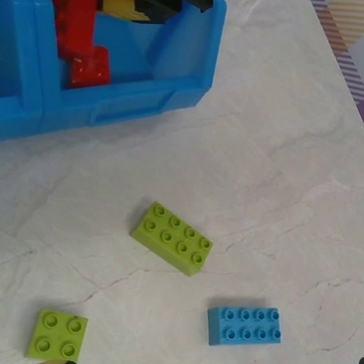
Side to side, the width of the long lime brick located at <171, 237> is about 3.5 cm.
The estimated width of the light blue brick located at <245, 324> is 3.2 cm.
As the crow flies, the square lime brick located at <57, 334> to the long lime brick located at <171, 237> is 11.4 cm.
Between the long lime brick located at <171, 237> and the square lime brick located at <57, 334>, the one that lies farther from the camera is the long lime brick.
